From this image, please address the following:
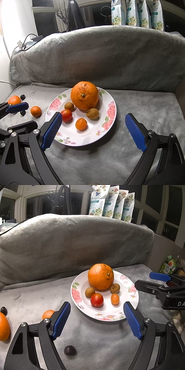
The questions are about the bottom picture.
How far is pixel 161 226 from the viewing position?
1177 millimetres

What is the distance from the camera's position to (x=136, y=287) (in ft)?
0.453

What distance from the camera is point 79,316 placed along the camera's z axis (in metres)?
0.187

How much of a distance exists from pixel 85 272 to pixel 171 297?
0.233 m

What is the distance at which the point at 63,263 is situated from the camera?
24.7 centimetres

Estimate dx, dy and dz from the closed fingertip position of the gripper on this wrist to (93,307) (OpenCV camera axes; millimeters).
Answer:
(-6, 34, 68)

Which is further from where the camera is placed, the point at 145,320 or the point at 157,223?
the point at 157,223

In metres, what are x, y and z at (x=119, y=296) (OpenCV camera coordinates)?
(0.078, 0.054, 0.236)

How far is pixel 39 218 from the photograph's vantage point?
0.161 m

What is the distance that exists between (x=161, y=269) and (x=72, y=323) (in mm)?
782

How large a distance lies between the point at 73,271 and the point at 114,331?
21.7 centimetres

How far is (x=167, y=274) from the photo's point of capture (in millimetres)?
151

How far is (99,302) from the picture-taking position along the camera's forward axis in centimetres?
19.6

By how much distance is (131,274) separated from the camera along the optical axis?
1.073 feet

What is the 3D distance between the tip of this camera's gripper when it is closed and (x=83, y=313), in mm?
85

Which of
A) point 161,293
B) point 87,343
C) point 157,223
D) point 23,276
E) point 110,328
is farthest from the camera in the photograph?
point 157,223

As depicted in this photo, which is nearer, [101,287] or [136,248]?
[101,287]

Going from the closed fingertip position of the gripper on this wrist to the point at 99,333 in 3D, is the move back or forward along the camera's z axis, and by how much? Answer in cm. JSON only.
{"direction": "forward", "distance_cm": 2.9}

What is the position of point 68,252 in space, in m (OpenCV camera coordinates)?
(-0.066, -0.069, 0.232)

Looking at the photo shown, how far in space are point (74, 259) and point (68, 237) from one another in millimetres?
72

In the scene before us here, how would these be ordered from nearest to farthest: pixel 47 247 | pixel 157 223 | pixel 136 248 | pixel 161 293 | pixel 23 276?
1. pixel 161 293
2. pixel 47 247
3. pixel 23 276
4. pixel 136 248
5. pixel 157 223

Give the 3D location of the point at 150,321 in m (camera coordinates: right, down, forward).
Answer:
(0.056, 0.043, 0.064)

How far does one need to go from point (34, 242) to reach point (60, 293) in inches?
6.21

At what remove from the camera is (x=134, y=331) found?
6.7 centimetres

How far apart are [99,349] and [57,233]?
27.6cm

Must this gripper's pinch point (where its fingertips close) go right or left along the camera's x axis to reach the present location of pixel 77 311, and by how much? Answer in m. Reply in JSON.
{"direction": "left", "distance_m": 0.043}

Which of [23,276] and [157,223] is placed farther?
[157,223]
